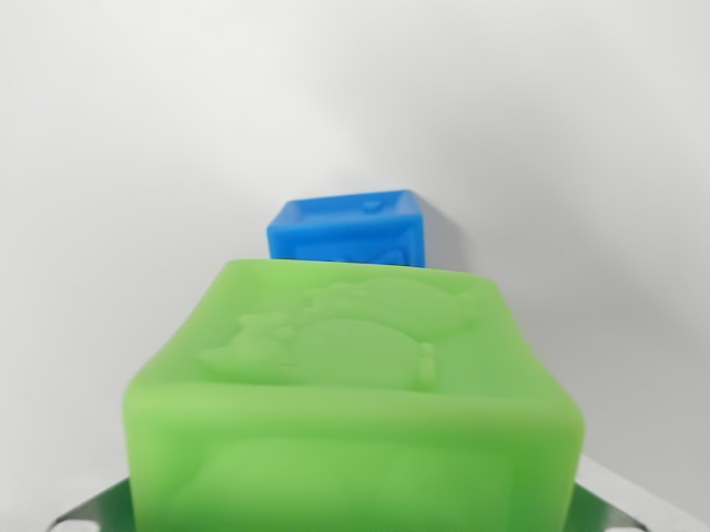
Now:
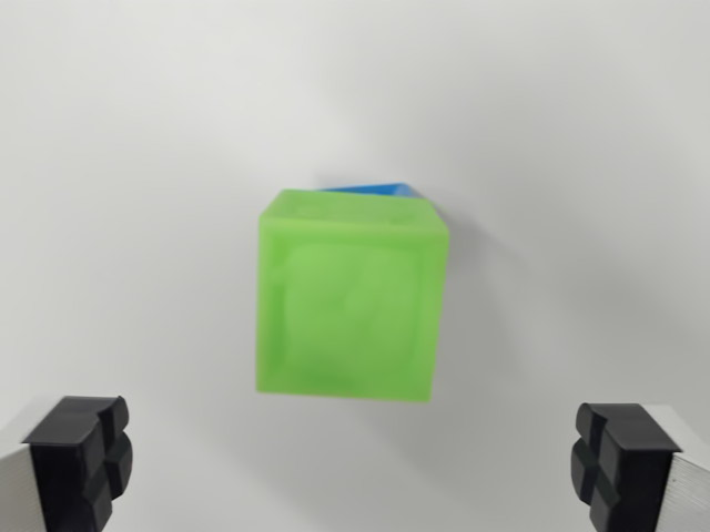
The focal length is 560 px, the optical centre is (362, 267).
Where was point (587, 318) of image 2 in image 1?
[608, 334]
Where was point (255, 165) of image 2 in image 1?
[251, 175]
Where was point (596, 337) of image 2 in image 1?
[618, 354]
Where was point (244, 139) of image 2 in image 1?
[238, 146]
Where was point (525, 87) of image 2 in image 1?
[540, 87]
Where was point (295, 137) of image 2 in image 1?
[293, 145]
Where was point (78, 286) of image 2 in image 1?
[63, 306]
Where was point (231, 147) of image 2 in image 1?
[224, 156]
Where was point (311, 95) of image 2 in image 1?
[309, 99]
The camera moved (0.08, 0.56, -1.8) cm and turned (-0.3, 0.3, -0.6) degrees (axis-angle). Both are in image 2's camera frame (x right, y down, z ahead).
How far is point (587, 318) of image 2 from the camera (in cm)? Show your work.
Match in image 1: (608, 334)
Lens distortion: small
Corrected for the turn = (608, 334) rotated by (0.3, -0.3, 0.6) degrees = (604, 333)
Shift in x = 604 - 587 = 17 px
Pixels from centre = 604 - 362 = 242 px
Depth = (focal length * move right - pixels from centre * move ahead) / shift = (560 * 0.08 - 242 * (-1.8)) / 17 = (44.8 - (-435.6)) / 17 = 480.4 / 17 = 28.3 cm
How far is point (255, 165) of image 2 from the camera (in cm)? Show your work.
Match in image 1: (251, 175)
Lens distortion: small
Corrected for the turn = (251, 175) rotated by (0.3, -0.3, 0.6) degrees = (249, 171)
Shift in x = 249 - 255 = -6 px, too small to triangulate
Estimated depth ≈ 25.6 cm
